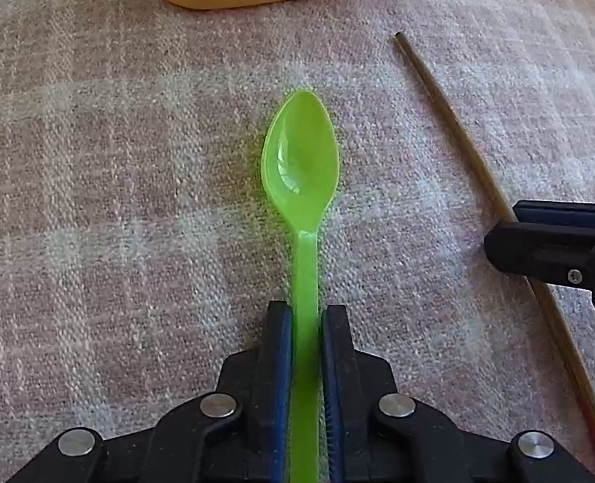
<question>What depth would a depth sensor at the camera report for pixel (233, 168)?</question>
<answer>0.132 m</answer>
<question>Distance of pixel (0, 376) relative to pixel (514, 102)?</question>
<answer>0.210 m</answer>
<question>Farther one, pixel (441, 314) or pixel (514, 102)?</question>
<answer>Pixel (514, 102)</answer>
